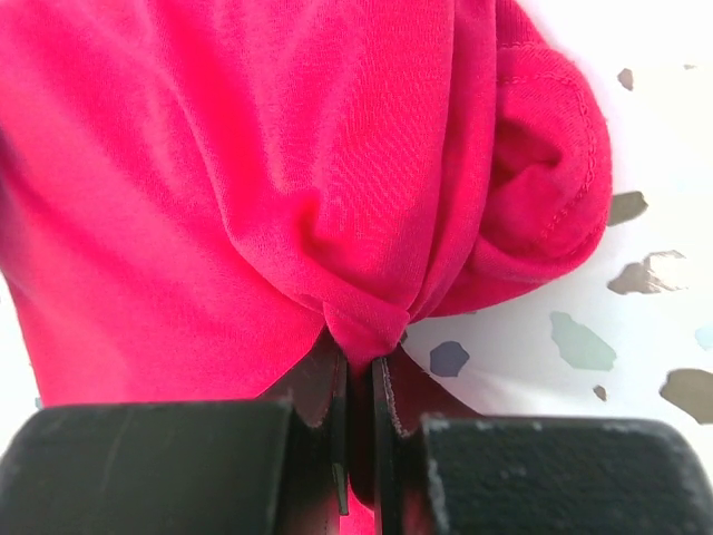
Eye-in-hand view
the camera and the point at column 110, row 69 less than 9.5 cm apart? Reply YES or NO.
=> NO
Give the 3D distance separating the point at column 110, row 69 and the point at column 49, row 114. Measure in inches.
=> I get 1.1 in.
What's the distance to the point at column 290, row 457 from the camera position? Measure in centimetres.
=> Its depth is about 3.9 cm.
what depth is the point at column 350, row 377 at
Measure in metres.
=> The point at column 350, row 377 sits about 0.103 m away.
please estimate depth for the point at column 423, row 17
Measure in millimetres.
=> The depth is 94 mm.
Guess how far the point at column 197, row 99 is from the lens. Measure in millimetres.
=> The depth is 120 mm.
